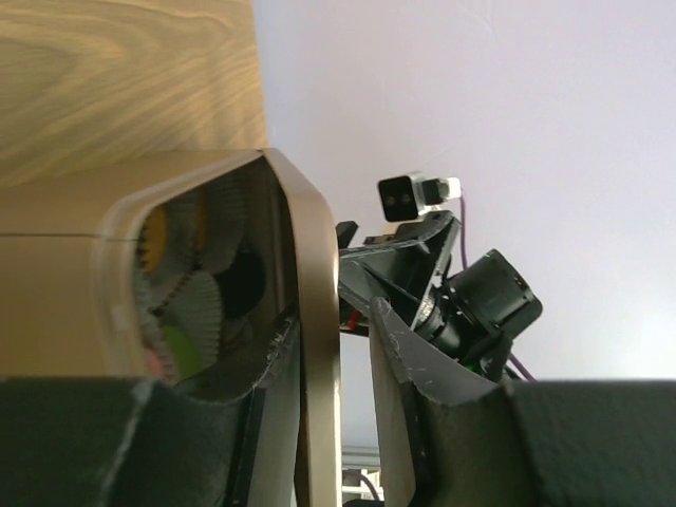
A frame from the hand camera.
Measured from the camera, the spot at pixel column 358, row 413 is 31.8 in away.
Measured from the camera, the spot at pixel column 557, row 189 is 22.0 in away.
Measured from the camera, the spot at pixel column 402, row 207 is 14.7 in away.
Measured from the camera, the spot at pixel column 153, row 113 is 9.2 in away.
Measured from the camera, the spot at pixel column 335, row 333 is 4.8 in away.
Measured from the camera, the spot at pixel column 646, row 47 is 18.4 in away.
